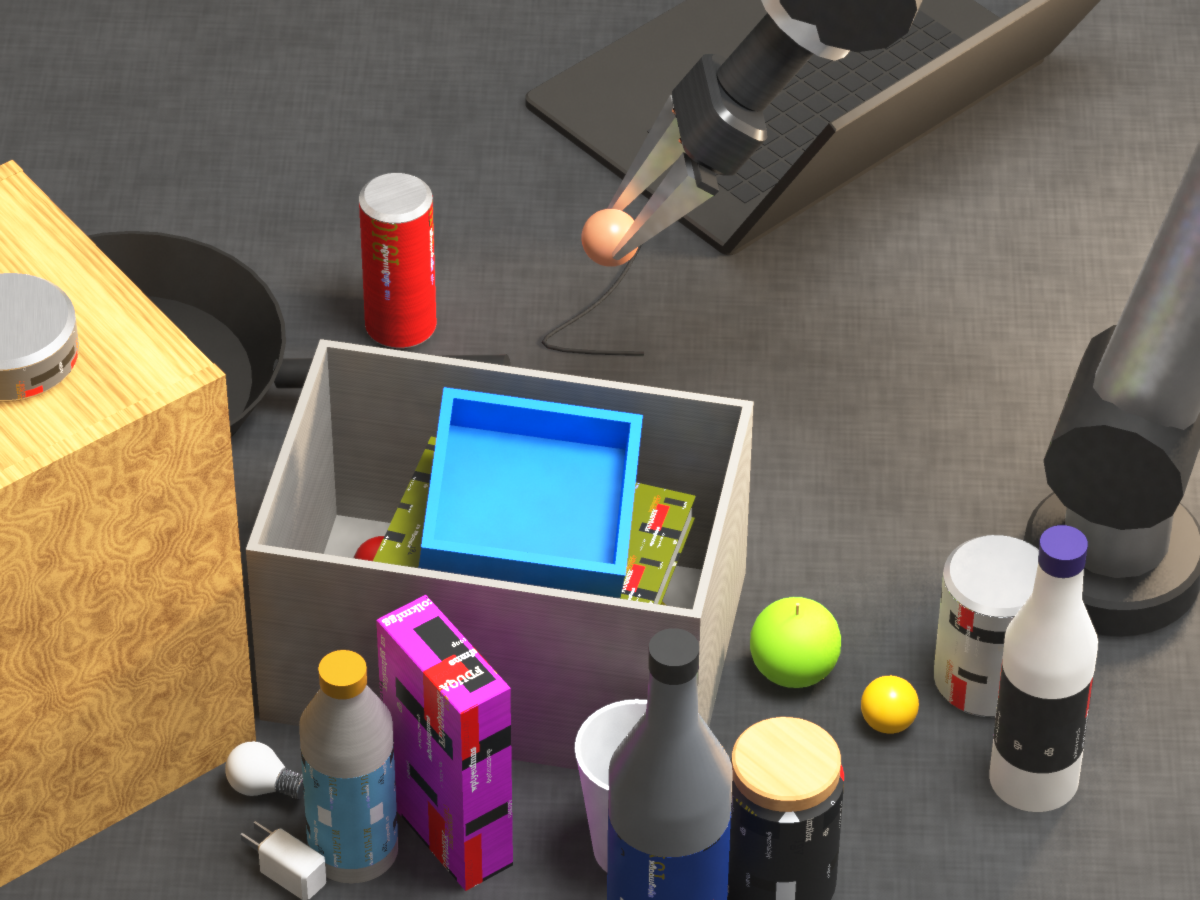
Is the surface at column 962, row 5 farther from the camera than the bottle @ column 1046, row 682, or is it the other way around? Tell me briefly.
The surface at column 962, row 5 lies farther out.

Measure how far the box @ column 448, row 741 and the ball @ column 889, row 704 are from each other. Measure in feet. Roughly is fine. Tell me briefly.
I get 1 ft.

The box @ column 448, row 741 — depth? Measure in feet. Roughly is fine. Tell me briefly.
It's about 9 ft away.

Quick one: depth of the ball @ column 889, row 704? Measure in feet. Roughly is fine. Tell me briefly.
9 ft, roughly.

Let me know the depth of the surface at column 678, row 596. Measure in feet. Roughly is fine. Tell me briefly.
9 ft.

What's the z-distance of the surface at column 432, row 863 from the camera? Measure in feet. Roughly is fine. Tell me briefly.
About 9 ft from the camera.

